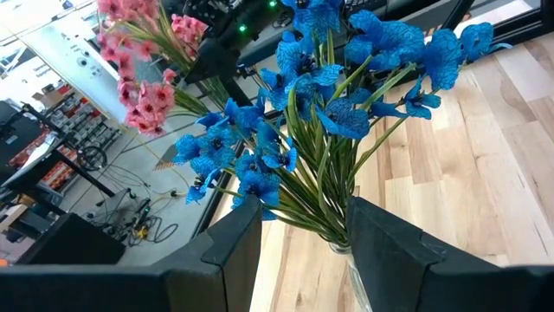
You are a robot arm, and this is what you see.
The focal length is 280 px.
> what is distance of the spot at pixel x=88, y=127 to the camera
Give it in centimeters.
479cm.
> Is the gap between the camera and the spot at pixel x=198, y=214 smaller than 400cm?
Yes.
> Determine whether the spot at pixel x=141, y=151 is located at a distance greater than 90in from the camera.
Yes.
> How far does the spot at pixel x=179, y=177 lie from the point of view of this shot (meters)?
3.10m.
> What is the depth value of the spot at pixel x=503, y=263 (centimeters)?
31cm.
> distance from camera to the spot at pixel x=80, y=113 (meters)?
4.76m.
